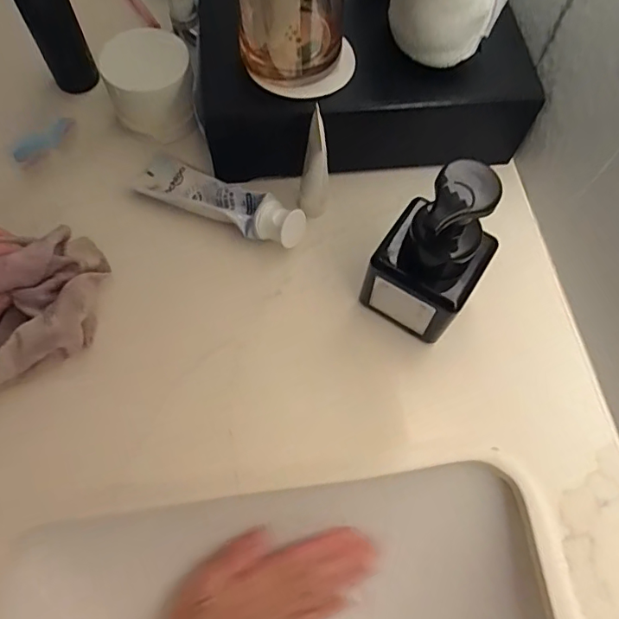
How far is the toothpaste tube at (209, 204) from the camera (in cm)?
39.1
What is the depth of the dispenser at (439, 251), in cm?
32.2
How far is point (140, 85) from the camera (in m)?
0.390
